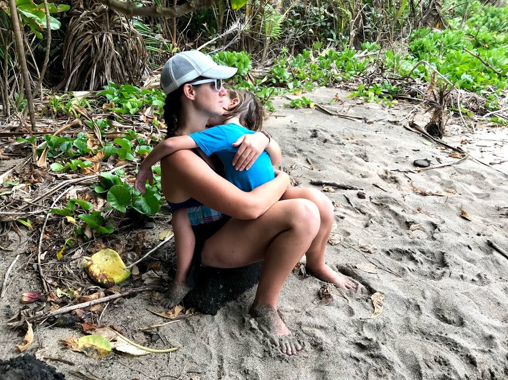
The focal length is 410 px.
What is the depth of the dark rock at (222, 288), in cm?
200.0
